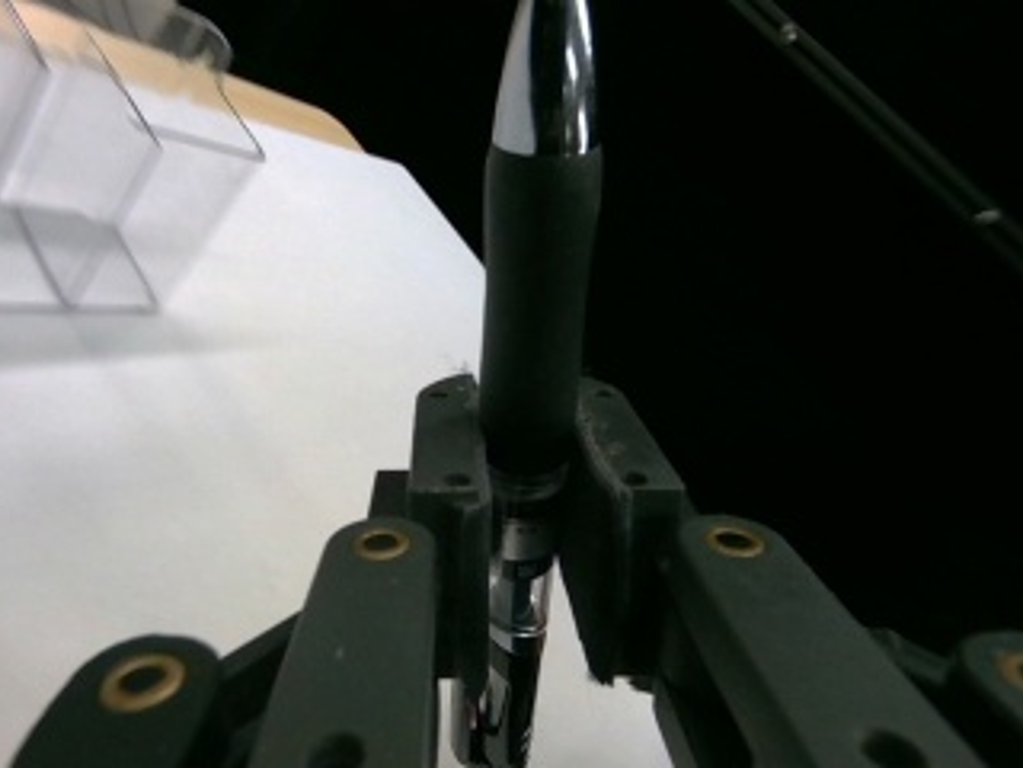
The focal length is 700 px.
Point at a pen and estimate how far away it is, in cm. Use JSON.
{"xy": [545, 161], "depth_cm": 7.6}
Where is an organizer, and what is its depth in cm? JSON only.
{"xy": [7, 180], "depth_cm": 20.2}
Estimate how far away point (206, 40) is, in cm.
26.3
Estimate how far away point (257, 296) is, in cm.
35.1
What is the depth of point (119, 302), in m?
0.277
